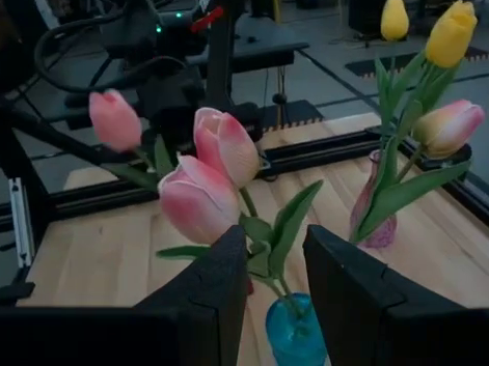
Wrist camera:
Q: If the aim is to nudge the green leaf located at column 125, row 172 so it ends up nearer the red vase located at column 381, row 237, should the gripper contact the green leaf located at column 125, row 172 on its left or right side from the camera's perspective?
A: left
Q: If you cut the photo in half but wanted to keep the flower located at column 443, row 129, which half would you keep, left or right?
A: right
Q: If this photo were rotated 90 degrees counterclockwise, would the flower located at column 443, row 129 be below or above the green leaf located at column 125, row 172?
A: above
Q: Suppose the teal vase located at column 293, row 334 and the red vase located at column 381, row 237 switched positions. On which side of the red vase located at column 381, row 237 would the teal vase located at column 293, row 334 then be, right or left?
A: right
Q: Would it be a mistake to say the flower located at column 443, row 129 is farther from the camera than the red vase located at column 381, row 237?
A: yes
